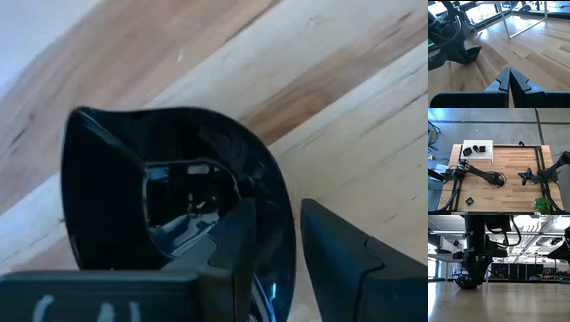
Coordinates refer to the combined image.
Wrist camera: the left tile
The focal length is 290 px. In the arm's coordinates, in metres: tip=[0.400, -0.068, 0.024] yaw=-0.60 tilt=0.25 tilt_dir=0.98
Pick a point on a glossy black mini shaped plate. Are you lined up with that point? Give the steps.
Glossy black mini shaped plate: at (112, 179)
Going straight down, the gripper lands at: (281, 211)
Gap right in the image ~ -0.067 m
Gap up in the image ~ 0.013 m
Image right, in the arm's axes = (cos(yaw), sin(yaw)) = (cos(-0.60), sin(-0.60)) = (0.825, -0.565)
Image up, in the arm's axes = (-sin(yaw), cos(yaw)) = (0.565, 0.825)
Move = gap right * image right + gap up * image up = -0.067 * (0.825, -0.565) + 0.013 * (0.565, 0.825) = (-0.048, 0.049) m
Goal = tip + move = (0.400, -0.068) + (-0.048, 0.049) = (0.352, -0.019) m
Distance to move = sqrt((-0.048)**2 + 0.049**2) = 0.069 m
Lined up (within 0.02 m)? 0.069 >= 0.02, so no
